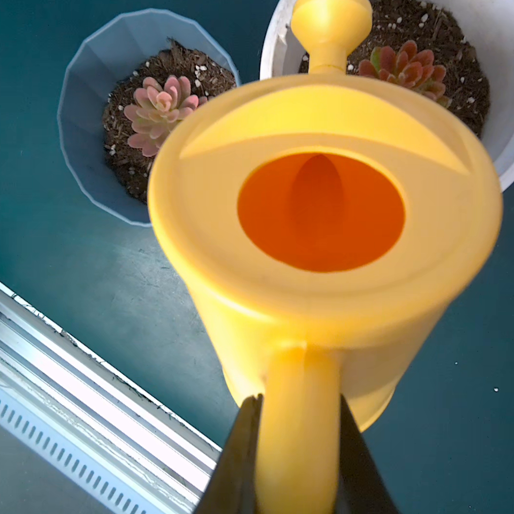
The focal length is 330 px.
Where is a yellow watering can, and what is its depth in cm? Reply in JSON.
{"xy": [331, 144], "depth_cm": 9.3}
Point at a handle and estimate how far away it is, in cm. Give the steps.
Position in the image: (298, 432)
Endpoints: (258, 442), (338, 445)
Apparent size = sqrt((338 - 258)^2 + (445 - 442)^2) = 80 px
True size: about 1.4 cm
Distance from the camera = focal length * true size / apparent size = 330 * 1.4 / 80 = 5.8 cm
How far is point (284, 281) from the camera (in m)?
0.07
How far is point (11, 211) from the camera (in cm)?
39.0
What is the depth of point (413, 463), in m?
0.35
